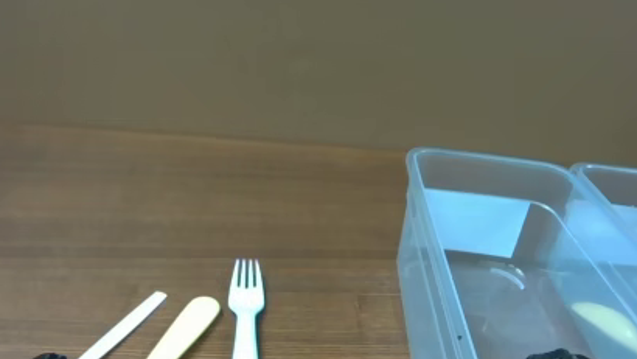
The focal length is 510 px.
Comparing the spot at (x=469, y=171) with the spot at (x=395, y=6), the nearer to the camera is the spot at (x=469, y=171).
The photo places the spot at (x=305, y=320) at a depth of 354 millimetres.
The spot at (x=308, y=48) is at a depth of 570 millimetres.
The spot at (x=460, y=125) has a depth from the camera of 627 millimetres.
